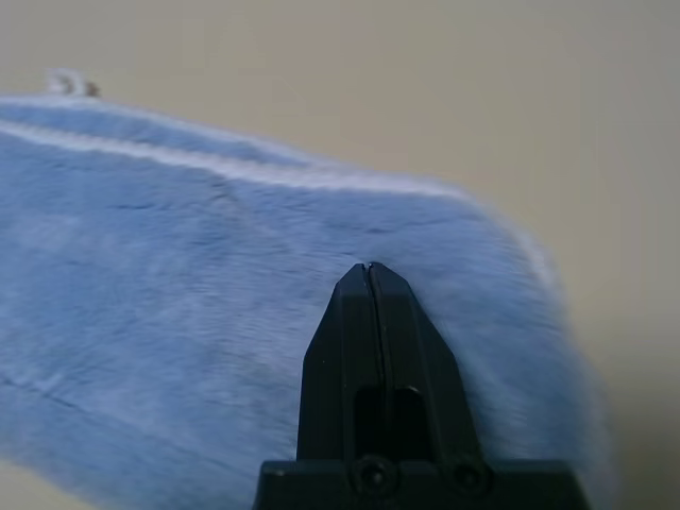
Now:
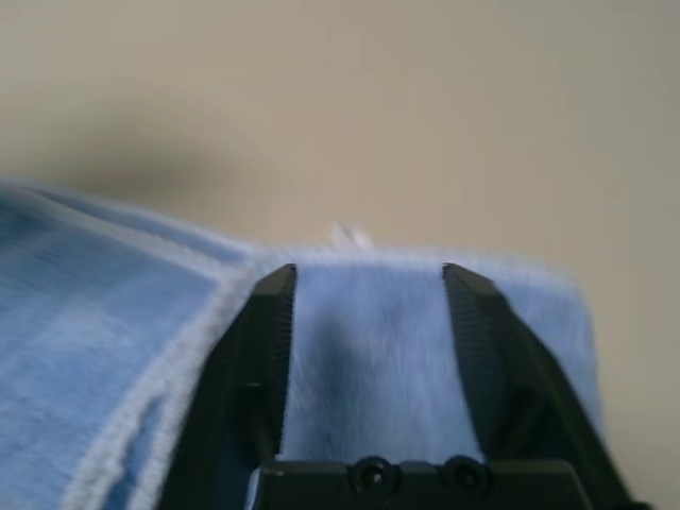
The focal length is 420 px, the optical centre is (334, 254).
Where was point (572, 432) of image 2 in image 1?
on the gripper
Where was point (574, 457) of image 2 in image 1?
on the gripper
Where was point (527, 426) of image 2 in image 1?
on the gripper
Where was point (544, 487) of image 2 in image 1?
on the gripper
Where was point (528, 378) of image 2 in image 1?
on the gripper
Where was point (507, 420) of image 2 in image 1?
on the gripper
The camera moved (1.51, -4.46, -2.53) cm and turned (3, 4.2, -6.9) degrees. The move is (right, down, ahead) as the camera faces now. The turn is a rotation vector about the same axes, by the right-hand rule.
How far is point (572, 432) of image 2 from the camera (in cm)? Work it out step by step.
In image 1: it moves with the camera, so can't triangulate
Depth by eye ≈ 7.7 cm
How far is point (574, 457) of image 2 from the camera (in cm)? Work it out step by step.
In image 1: it moves with the camera, so can't triangulate
Depth by eye ≈ 7.3 cm
